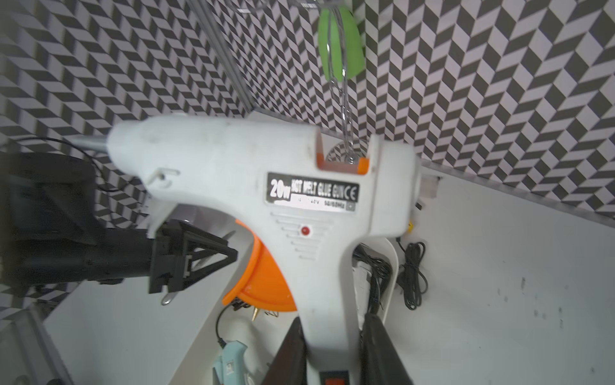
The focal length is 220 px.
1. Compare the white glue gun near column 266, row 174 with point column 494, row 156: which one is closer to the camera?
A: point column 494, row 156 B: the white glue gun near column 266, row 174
B
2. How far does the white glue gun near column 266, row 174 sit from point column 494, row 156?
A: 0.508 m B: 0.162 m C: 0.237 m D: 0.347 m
A
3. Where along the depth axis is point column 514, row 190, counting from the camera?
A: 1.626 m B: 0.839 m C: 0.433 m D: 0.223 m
C
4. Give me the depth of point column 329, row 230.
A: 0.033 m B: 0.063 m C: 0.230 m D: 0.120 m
B
